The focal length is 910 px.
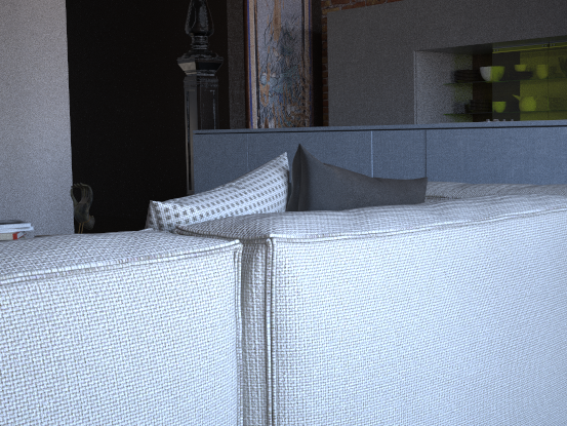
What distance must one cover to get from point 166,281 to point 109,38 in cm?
834

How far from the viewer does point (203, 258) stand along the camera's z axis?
1355 mm

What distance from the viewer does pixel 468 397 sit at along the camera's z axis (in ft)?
5.56

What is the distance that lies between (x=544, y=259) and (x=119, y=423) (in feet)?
3.44

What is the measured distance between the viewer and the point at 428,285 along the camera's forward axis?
1.66 meters

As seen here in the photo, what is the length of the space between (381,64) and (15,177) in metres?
2.87

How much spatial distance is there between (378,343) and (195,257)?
0.39 meters

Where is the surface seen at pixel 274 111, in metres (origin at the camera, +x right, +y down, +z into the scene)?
(-0.08, -0.91, 8.13)

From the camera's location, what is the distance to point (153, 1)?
8.63 m

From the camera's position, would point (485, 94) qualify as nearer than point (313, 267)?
No

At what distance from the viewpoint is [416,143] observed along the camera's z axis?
3830 millimetres

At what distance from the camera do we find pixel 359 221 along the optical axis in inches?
64.8

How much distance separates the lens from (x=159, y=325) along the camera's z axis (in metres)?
1.28

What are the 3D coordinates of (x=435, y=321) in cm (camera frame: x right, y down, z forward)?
(28, 20, 165)

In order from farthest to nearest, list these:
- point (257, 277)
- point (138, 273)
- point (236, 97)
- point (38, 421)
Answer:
point (236, 97)
point (257, 277)
point (138, 273)
point (38, 421)

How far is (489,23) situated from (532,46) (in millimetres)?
391

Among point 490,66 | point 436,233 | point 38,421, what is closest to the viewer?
point 38,421

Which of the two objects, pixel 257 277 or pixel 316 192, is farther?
pixel 316 192

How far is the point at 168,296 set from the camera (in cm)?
130

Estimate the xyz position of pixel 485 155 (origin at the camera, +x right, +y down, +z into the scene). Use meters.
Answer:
(0.80, -0.23, 3.56)

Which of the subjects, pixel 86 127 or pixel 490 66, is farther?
pixel 86 127

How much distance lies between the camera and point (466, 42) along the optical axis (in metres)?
6.41

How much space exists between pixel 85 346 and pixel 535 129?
2.53 meters
